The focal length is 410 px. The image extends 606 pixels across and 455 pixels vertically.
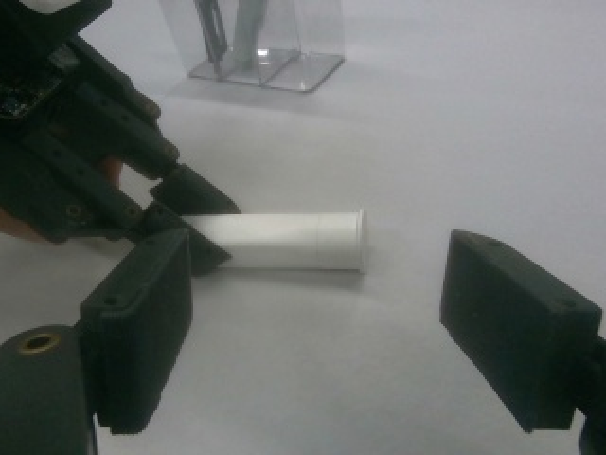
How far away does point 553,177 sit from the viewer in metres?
0.21

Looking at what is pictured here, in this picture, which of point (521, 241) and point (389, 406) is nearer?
point (389, 406)

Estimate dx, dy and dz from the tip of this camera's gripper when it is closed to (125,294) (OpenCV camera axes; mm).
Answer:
(-33, 5, -44)

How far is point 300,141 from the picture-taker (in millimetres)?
261

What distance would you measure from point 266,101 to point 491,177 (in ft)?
0.54

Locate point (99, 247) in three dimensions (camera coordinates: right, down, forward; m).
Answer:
(-0.113, 0.011, 0.222)

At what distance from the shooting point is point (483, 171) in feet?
0.71

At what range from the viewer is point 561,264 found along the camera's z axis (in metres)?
0.17

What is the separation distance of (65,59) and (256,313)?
0.13 metres

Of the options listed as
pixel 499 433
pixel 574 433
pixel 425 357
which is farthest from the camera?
pixel 425 357

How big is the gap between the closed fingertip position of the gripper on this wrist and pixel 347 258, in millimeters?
60

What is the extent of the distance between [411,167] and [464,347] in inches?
5.93

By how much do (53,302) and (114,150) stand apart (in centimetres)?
8.4

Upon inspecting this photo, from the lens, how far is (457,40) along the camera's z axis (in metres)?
0.32

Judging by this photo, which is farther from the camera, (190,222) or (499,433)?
(190,222)

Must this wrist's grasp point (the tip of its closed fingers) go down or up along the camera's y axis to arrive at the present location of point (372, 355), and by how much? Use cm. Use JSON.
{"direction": "down", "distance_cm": 4.2}

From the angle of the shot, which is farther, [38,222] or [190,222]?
[190,222]

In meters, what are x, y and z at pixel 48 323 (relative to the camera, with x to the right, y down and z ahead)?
(-0.123, 0.046, 0.191)

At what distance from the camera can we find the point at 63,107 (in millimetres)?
166

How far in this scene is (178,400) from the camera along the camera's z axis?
0.16m

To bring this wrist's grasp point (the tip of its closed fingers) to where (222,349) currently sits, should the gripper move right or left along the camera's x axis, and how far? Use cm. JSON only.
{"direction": "left", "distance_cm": 3.6}

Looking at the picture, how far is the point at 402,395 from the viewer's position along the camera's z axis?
147 mm

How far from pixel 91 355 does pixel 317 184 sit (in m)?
0.18

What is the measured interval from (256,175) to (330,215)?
79 mm

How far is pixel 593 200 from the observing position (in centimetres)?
19.5

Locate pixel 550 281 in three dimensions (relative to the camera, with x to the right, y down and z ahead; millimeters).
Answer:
(44, 10, 76)

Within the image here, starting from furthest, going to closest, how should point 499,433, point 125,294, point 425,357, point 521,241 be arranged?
point 521,241 → point 425,357 → point 499,433 → point 125,294
